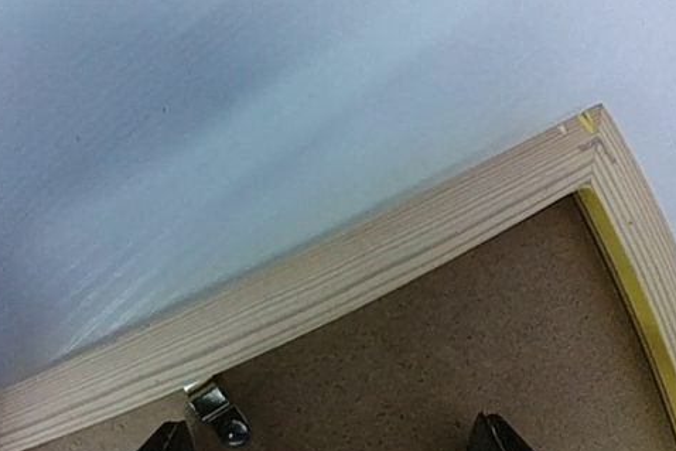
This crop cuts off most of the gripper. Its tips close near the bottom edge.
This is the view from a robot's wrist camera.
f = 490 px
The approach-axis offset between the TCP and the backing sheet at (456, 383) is 1.5 centimeters.
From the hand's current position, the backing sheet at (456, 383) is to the right.
